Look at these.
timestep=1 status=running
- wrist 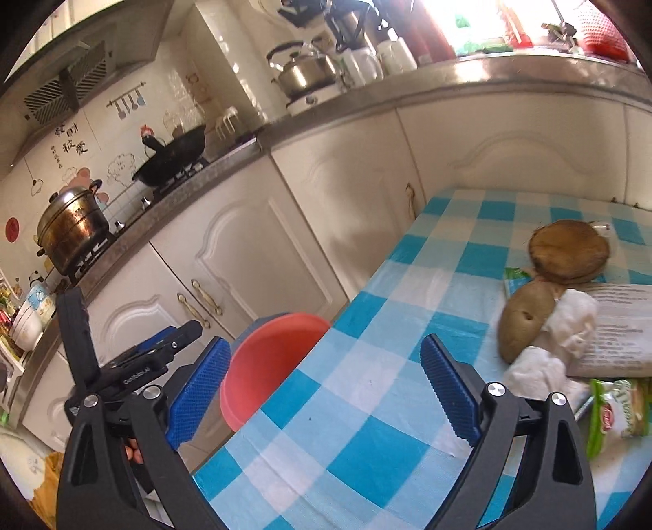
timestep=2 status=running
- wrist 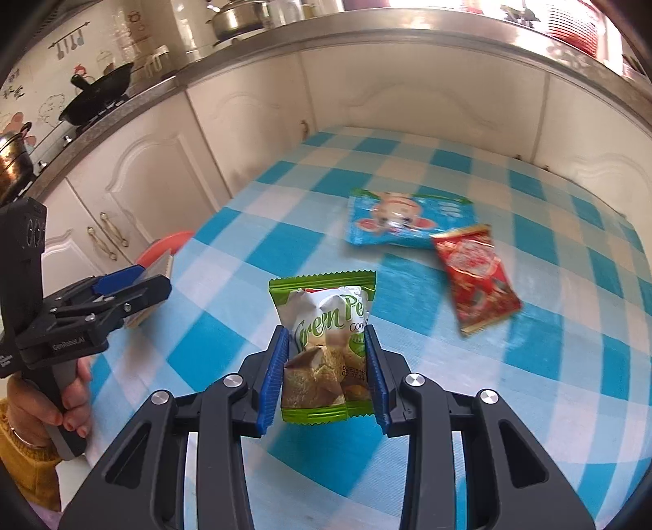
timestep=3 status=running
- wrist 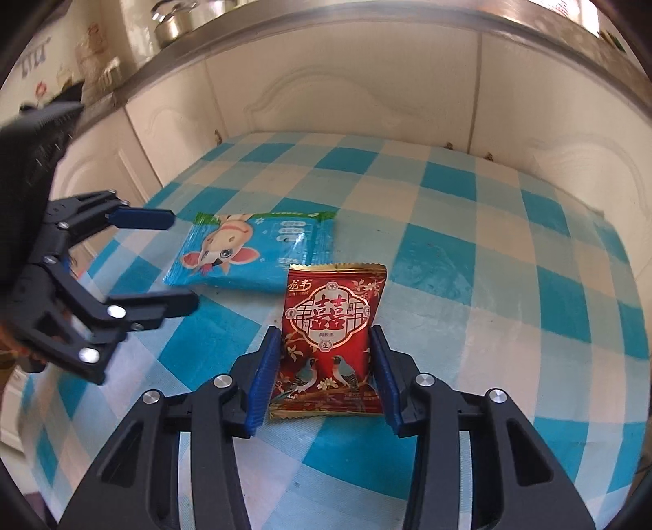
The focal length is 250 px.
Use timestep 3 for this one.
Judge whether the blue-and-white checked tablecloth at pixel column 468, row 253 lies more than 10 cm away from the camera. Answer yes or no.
Yes.
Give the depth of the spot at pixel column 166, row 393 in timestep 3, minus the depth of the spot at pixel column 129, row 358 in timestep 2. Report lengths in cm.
-5.3 cm.
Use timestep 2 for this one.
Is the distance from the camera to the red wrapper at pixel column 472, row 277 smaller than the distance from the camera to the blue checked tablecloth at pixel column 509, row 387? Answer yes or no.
No.
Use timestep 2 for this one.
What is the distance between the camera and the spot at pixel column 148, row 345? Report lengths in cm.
17.6 cm.
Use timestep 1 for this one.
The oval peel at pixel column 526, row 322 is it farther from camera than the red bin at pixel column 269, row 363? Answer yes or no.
No.
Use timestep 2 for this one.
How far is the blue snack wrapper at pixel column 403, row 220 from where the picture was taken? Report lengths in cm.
20.4 cm.
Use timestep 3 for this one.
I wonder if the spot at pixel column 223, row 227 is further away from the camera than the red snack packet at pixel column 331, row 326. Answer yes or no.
Yes.
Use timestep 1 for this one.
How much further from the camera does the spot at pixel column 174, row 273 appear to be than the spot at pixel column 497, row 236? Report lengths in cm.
29.2 cm.
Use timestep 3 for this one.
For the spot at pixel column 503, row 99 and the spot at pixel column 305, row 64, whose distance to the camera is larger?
The spot at pixel column 305, row 64.
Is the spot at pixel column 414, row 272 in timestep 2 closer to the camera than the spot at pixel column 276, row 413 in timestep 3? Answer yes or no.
No.
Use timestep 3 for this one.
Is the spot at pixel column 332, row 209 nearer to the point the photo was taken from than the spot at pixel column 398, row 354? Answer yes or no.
No.
